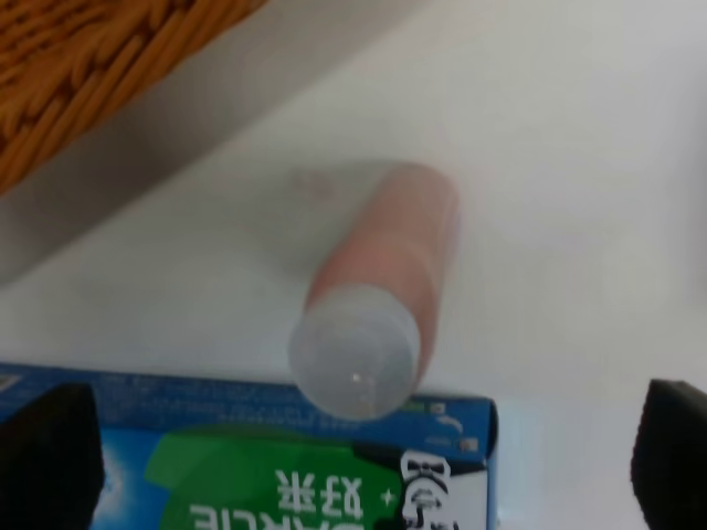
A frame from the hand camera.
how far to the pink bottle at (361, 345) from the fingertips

0.021 meters

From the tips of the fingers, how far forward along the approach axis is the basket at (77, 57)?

0.064 meters

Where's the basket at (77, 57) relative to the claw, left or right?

left

